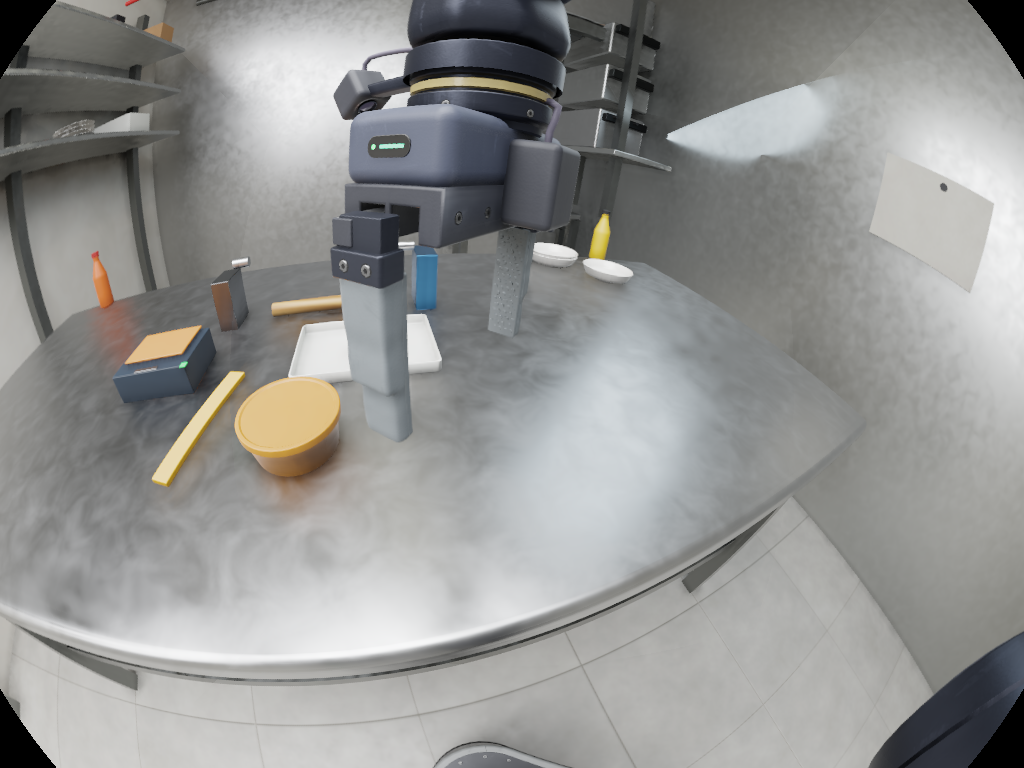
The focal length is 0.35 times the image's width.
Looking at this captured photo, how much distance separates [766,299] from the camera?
1.540m

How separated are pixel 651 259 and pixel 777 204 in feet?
3.508

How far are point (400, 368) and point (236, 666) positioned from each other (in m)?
0.285

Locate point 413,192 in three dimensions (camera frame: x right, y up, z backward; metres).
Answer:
(-0.031, 0.061, -0.100)

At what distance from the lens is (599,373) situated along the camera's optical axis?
1.833ft

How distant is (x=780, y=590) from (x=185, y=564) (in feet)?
5.806

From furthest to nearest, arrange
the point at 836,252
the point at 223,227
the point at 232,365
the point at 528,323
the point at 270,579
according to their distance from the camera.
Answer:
the point at 223,227
the point at 836,252
the point at 528,323
the point at 232,365
the point at 270,579

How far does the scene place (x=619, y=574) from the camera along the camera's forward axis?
11.14 inches

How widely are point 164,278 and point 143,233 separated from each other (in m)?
0.639

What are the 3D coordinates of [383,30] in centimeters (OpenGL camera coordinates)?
(-99.3, 273.2, -167.8)

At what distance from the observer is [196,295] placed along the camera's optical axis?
655 millimetres

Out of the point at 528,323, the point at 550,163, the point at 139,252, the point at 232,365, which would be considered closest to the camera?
the point at 550,163

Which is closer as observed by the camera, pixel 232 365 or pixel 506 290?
pixel 506 290

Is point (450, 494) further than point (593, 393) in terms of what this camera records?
No

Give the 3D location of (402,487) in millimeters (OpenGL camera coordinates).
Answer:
(-109, -103, -336)

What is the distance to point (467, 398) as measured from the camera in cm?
46.6

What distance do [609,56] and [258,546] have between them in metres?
2.973

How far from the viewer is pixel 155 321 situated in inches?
21.05

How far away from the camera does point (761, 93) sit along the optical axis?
115.7 centimetres

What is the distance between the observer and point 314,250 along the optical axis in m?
2.595

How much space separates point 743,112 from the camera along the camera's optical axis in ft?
4.318

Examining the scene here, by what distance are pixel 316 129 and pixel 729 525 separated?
324.7 centimetres

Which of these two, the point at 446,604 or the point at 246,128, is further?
the point at 246,128
